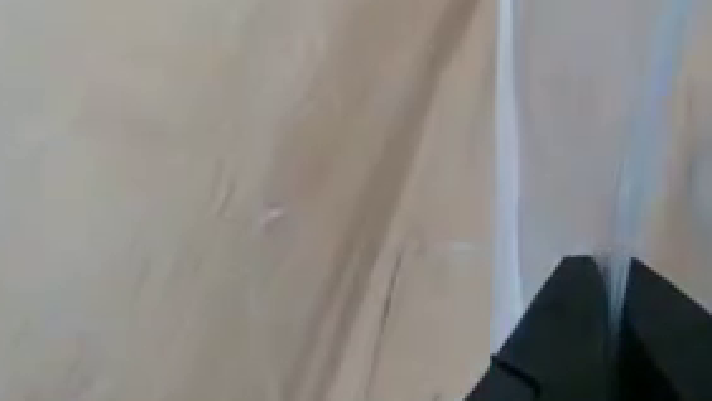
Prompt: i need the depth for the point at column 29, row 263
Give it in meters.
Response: Approx. 0.205 m

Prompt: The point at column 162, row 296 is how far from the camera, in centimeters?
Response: Approx. 21.2 cm

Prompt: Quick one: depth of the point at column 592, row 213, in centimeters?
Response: Approx. 26.0 cm

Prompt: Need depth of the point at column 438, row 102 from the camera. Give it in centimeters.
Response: Approx. 25.1 cm

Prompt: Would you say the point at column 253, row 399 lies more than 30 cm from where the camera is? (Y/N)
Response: N

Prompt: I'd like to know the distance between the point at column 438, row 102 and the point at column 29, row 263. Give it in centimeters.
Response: Approx. 11.6 cm

